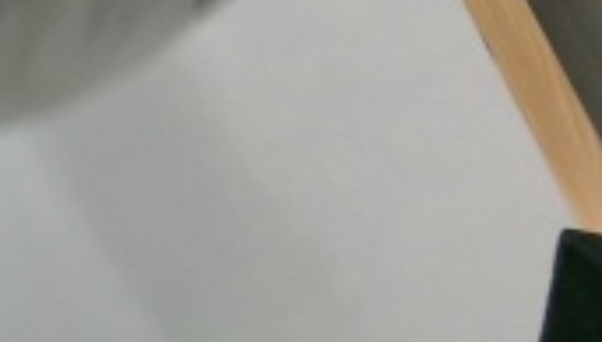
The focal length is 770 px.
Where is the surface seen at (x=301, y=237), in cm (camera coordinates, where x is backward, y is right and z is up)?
(-29.5, -0.1, -2.5)

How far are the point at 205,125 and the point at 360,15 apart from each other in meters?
0.11

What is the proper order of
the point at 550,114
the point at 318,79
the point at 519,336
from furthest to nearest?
the point at 550,114, the point at 519,336, the point at 318,79

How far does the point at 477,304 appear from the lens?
347 mm

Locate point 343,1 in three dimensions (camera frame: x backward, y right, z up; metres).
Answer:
(-0.356, 0.017, 0.075)

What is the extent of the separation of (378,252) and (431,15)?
0.443ft

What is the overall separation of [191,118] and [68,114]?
1.95 inches

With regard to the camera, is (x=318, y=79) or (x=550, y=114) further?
(x=550, y=114)

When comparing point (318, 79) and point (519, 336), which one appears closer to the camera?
point (318, 79)

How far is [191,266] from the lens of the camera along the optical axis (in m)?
0.26

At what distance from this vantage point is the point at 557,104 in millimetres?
475

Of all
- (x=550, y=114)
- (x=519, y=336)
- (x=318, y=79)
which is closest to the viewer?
(x=318, y=79)

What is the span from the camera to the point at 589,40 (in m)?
1.68

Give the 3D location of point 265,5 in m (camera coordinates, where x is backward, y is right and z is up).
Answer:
(-0.324, -0.016, 0.068)

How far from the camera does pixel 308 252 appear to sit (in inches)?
11.63

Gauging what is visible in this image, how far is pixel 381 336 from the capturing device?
305mm

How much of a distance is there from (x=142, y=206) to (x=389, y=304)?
113 millimetres

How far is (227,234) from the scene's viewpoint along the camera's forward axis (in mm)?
273

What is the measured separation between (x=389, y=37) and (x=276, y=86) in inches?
3.10

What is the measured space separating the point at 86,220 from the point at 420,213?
6.20 inches

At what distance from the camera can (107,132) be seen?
0.835ft

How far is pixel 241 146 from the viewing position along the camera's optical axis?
11.44 inches
